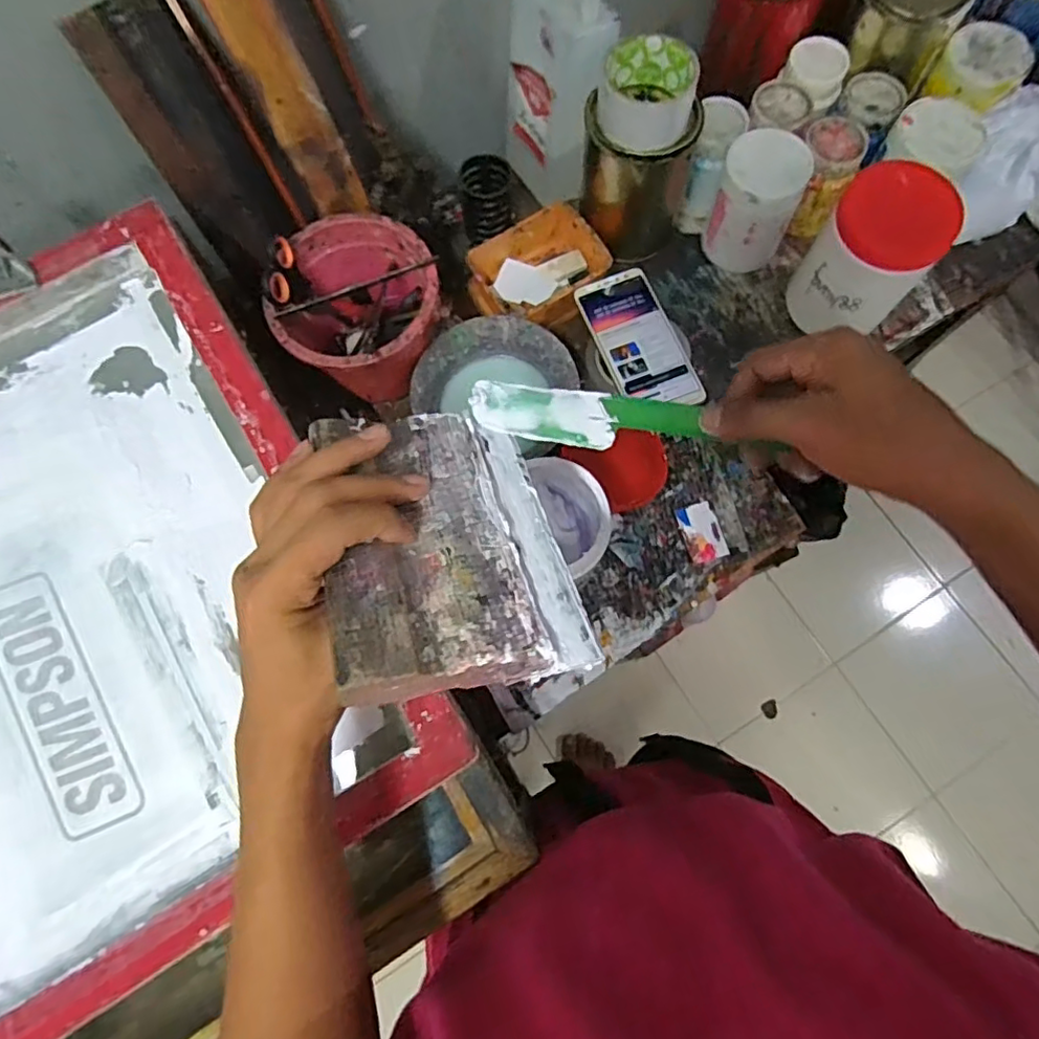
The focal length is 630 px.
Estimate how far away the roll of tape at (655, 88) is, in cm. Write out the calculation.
Edge pixels: (648, 34), (648, 156)
Real size ≈ 10.9 cm
Size in pixels = 156 − 34 = 122 px
Depth = focal length × real size ÷ size in pixels = 630 × 10.9 ÷ 122 = 56.3 cm
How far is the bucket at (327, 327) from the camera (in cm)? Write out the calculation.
Edge pixels: (371, 213), (371, 405)
Real size ≈ 18.6 cm
Size in pixels = 405 − 213 = 192 px
Depth = focal length × real size ÷ size in pixels = 630 × 18.6 ÷ 192 = 61.0 cm
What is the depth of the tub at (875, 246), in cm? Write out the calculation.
Edge pixels: (923, 164), (809, 334)
Real size ≈ 19.6 cm
Size in pixels = √((923 − 809)² + (334 − 164)²) = 205 px
Depth = focal length × real size ÷ size in pixels = 630 × 19.6 ÷ 205 = 60.2 cm
